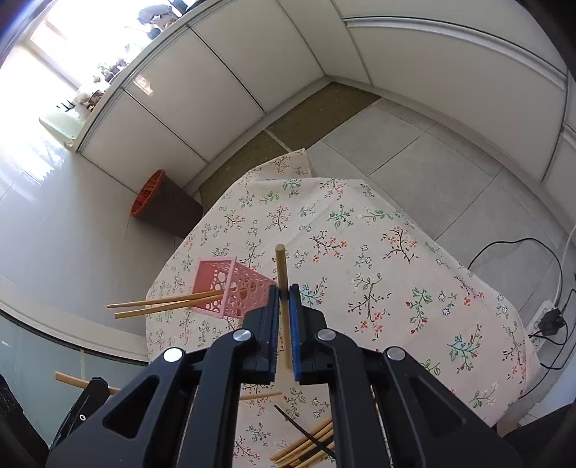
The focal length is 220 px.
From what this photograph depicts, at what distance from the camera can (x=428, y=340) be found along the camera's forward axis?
19.5 cm

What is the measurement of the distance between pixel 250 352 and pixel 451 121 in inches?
32.20

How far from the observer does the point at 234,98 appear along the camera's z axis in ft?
2.99

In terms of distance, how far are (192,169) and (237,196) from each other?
0.79 meters

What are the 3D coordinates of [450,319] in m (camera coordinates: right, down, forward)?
(0.191, 0.094, 0.190)

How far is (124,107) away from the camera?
694 mm

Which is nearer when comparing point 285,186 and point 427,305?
point 427,305

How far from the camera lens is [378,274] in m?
0.26

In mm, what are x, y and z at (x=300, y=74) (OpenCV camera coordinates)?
(83, -853, 930)

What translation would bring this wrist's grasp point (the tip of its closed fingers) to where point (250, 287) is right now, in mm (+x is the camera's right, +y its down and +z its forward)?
(-46, 29, 160)

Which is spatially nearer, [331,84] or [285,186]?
[285,186]

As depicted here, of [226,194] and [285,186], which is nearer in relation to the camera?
[285,186]

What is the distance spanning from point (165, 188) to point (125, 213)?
0.26 m

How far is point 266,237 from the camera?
0.40m

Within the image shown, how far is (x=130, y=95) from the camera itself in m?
0.67

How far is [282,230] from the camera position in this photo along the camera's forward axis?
15.19 inches

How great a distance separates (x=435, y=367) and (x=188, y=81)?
120.3cm

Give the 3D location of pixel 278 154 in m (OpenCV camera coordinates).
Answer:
(-0.027, -0.375, 0.952)

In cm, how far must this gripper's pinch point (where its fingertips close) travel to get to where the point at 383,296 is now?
17.5

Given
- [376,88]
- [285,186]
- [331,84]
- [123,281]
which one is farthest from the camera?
[331,84]

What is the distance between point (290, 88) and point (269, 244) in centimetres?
99.6

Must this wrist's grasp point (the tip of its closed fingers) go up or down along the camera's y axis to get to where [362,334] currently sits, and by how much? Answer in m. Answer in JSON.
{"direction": "down", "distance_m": 0.081}

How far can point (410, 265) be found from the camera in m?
0.24

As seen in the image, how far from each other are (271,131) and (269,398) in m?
1.14

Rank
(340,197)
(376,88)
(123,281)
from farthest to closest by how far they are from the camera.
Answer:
(376,88) > (123,281) > (340,197)

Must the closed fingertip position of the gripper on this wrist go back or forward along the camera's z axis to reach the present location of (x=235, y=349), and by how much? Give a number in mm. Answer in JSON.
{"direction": "back", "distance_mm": 58}

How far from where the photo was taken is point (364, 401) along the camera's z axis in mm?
47
